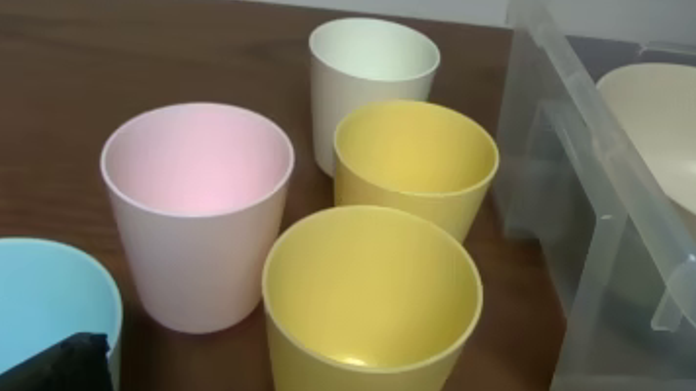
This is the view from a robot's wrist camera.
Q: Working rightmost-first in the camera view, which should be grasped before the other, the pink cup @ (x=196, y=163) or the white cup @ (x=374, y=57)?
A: The white cup
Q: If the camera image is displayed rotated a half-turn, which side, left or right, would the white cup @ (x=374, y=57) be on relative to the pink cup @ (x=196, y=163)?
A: Left
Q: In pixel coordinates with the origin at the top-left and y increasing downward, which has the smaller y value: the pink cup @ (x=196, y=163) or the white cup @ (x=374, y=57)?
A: The white cup
